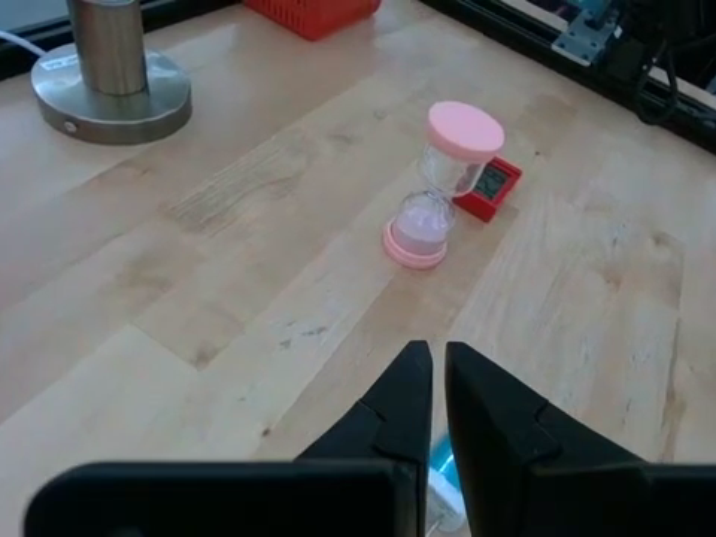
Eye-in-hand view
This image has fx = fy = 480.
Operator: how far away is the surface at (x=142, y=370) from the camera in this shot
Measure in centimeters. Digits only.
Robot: 23.9
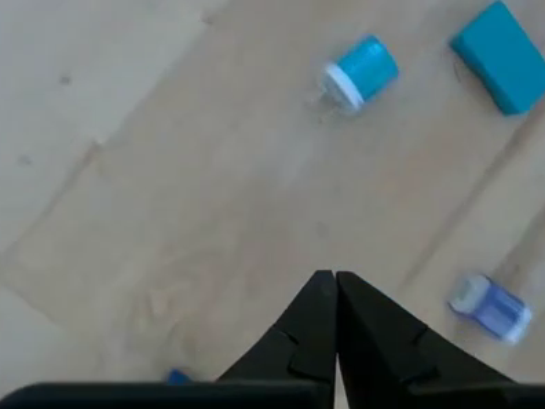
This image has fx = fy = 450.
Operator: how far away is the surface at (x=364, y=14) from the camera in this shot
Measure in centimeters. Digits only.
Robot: 26.3
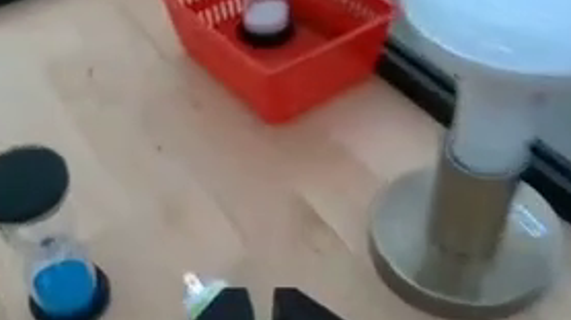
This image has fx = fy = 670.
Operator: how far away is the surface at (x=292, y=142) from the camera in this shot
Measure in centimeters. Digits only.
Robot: 45.0
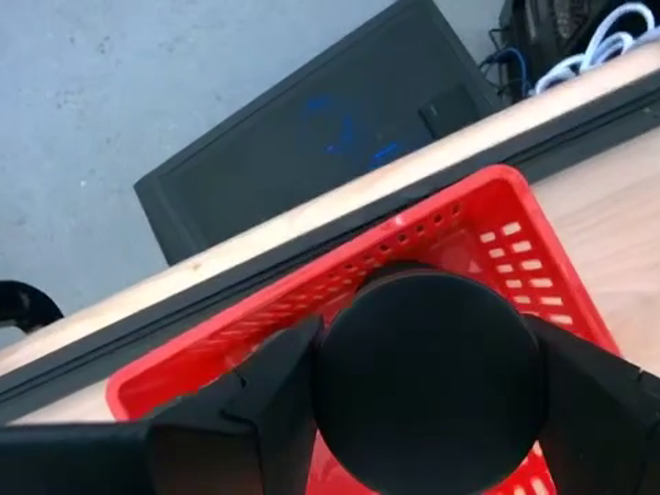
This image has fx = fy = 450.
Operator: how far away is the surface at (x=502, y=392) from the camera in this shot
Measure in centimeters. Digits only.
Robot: 8.5
